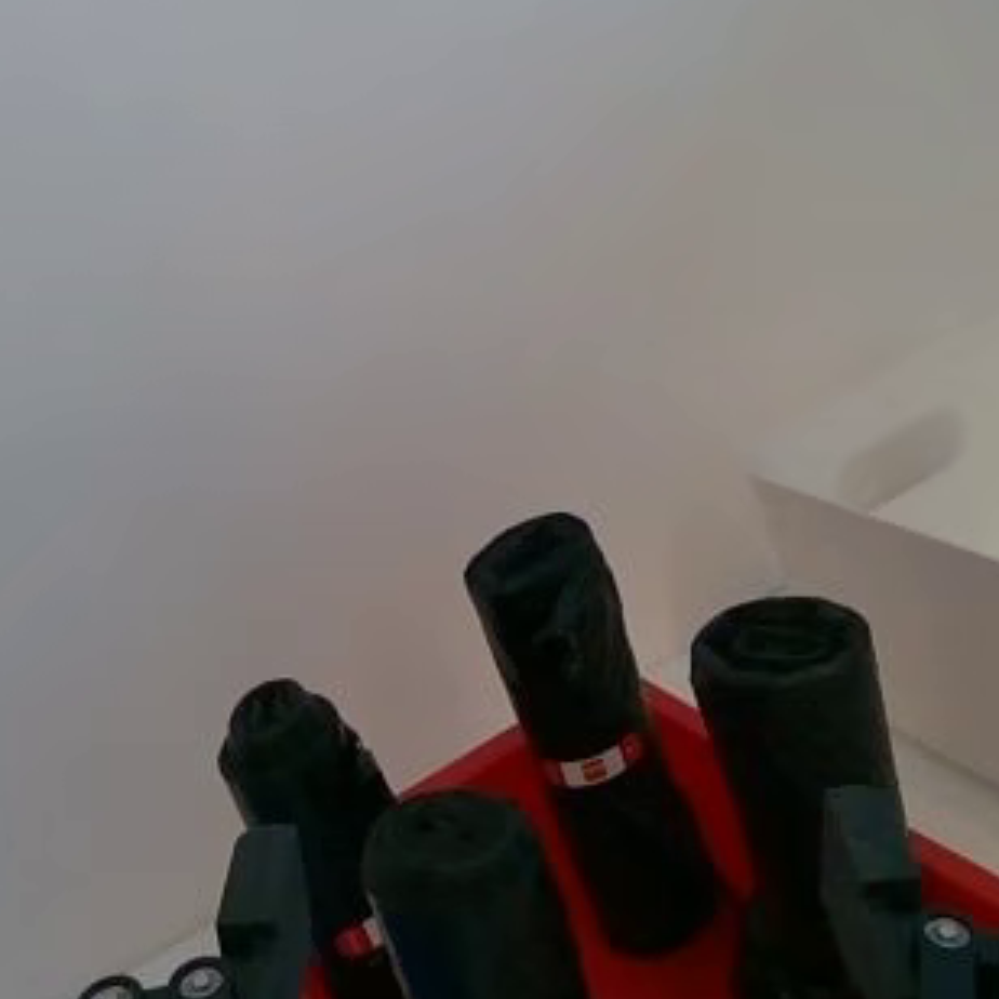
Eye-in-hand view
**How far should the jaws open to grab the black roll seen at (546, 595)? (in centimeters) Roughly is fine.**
Approximately 4 cm

